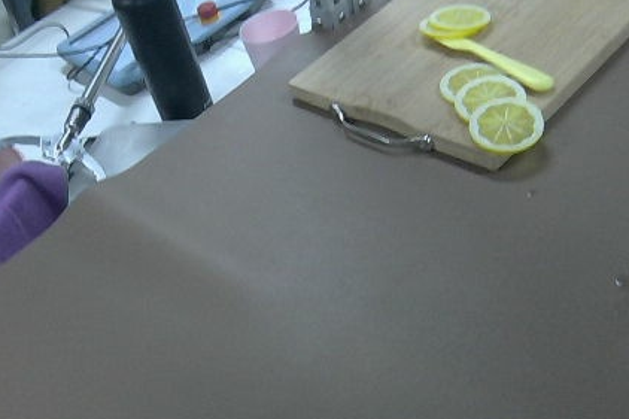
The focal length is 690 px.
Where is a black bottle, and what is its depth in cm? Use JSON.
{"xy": [145, 2], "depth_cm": 77.2}
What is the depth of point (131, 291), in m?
0.574
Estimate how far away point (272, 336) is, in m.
0.505
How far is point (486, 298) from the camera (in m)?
0.478
